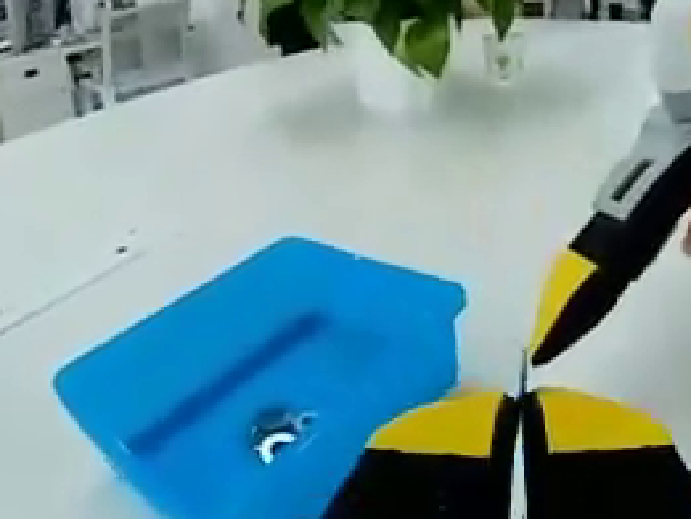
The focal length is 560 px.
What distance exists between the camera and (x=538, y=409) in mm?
104

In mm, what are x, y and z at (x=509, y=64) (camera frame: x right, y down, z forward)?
(250, -301, 801)

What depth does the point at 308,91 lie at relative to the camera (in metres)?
0.931

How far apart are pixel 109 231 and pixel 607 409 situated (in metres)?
0.481

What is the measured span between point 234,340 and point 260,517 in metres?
0.137

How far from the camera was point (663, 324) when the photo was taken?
283 millimetres

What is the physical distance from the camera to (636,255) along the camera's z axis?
8.40 inches

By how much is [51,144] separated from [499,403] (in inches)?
34.74

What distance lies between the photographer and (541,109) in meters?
0.695

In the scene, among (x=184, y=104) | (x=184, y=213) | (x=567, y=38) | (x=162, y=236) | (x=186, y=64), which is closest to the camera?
(x=162, y=236)

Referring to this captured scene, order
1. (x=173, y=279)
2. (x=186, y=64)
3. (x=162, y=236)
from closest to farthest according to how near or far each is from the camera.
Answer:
1. (x=173, y=279)
2. (x=162, y=236)
3. (x=186, y=64)

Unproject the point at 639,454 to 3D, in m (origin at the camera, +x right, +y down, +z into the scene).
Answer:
(0.044, 0.034, 0.078)

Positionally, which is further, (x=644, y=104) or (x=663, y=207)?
(x=644, y=104)

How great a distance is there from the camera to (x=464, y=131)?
643 mm

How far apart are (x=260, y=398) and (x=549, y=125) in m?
0.505

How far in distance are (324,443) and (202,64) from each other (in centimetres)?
322.7

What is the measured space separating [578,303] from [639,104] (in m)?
0.596

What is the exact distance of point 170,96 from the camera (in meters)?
1.009

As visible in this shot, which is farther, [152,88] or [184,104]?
[152,88]

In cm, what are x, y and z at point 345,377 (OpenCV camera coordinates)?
(-0.2, 6.2, 29.3)

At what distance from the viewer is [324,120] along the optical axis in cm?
74.9

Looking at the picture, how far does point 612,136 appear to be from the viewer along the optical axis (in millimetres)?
572

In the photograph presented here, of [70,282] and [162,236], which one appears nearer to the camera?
[70,282]
